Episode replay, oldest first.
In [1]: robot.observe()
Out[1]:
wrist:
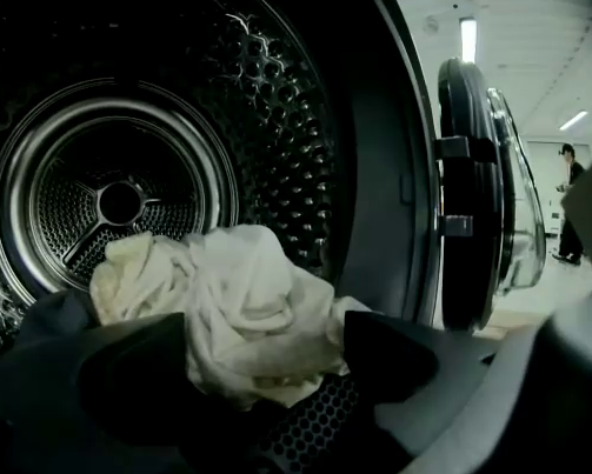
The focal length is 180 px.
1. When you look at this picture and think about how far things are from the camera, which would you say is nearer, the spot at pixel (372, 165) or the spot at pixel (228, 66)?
the spot at pixel (372, 165)
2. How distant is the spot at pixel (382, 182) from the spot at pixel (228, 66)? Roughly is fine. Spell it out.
thirteen inches
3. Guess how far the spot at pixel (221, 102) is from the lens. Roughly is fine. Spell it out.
twelve inches
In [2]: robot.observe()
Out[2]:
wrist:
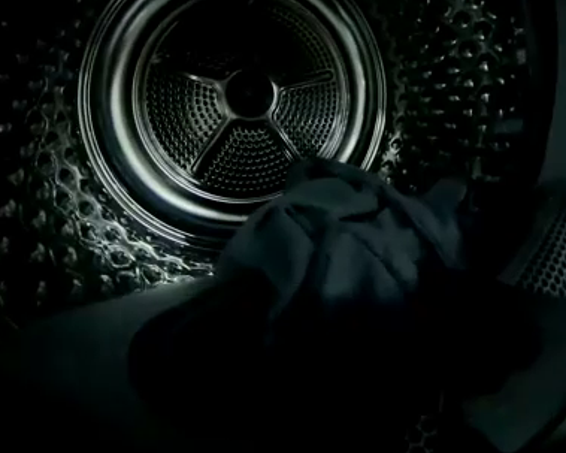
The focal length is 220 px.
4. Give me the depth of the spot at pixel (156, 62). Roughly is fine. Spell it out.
twelve inches
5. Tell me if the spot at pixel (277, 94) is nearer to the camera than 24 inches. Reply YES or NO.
YES
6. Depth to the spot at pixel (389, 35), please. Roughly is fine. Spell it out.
twelve inches
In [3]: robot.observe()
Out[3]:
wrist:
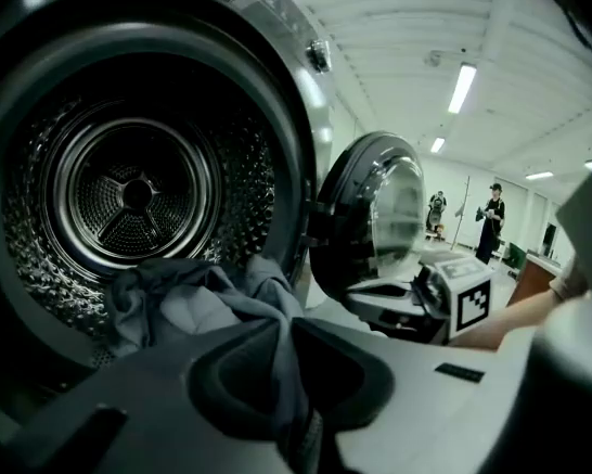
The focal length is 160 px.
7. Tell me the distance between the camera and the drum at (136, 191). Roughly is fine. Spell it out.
fourteen inches
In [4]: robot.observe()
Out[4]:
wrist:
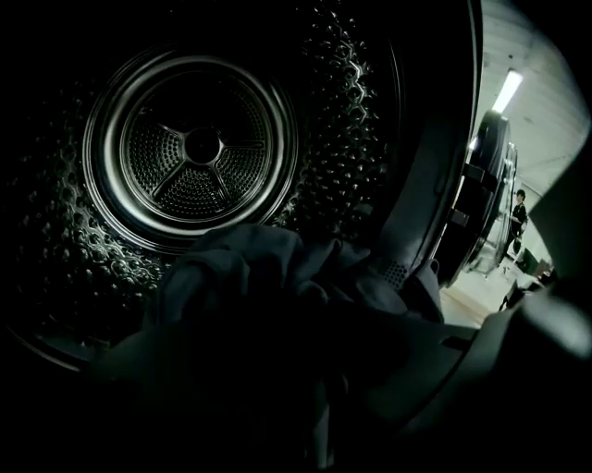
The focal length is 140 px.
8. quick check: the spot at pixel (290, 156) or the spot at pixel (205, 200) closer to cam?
the spot at pixel (205, 200)
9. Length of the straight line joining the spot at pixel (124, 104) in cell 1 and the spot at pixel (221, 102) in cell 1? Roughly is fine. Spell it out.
nine inches
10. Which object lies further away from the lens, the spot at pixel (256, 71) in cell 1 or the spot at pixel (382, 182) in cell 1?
the spot at pixel (256, 71) in cell 1
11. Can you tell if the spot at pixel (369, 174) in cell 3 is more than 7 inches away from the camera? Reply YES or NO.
YES
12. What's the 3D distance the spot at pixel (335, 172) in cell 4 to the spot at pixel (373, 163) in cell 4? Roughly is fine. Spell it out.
four inches
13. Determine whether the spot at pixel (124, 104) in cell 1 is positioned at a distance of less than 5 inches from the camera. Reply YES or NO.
NO
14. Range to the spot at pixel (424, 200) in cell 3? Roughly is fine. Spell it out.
seventeen inches
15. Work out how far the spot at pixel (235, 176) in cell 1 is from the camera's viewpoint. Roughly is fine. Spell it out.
seventeen inches
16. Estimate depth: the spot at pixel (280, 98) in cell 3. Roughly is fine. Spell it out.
seven inches
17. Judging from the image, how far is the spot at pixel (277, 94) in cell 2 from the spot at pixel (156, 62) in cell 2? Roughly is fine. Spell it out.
nine inches
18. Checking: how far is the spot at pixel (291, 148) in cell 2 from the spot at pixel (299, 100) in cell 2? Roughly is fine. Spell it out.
four inches
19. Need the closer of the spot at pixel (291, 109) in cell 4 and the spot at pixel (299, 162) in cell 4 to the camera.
the spot at pixel (291, 109) in cell 4
